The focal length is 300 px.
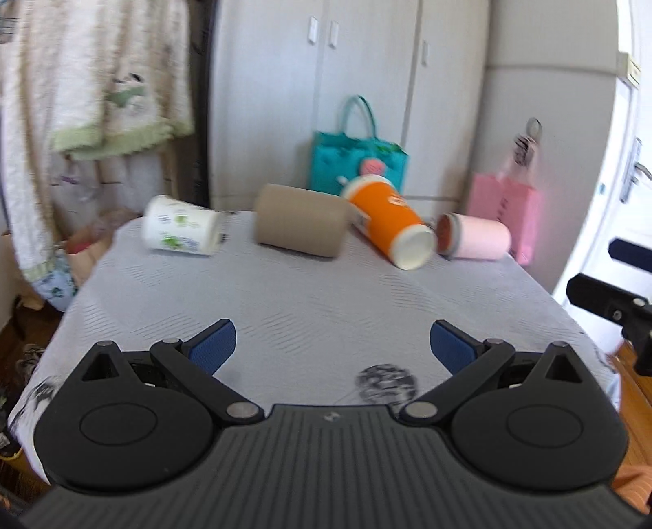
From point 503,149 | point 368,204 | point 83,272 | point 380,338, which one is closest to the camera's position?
point 380,338

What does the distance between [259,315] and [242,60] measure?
2.887ft

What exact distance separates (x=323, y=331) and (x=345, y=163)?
68.3 centimetres

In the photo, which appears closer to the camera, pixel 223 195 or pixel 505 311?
pixel 505 311

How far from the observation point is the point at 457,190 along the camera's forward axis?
1.262 meters

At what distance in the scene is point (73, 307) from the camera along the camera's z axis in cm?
21.6

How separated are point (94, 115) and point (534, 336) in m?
0.793

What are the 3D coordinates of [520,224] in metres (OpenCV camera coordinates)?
(0.607, -0.088, 0.834)

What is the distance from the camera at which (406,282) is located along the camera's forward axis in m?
0.342

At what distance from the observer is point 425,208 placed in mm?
1260

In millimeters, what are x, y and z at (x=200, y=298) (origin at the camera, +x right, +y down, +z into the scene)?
(-126, 45, 272)

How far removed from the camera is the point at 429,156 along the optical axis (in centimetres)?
113.8

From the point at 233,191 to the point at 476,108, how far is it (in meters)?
1.041

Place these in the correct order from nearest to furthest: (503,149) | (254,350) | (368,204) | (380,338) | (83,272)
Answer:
(254,350) → (380,338) → (368,204) → (83,272) → (503,149)

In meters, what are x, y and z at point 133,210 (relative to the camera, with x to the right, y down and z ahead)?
(-0.687, -0.145, 0.888)

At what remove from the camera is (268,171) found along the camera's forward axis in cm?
100.7

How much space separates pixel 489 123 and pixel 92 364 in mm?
1363

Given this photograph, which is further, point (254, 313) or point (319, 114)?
point (319, 114)

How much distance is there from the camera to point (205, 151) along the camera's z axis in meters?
0.951

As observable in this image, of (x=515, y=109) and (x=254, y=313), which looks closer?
(x=254, y=313)

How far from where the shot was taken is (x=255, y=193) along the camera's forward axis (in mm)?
1031

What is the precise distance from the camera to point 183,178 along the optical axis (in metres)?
1.112

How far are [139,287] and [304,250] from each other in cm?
19.2
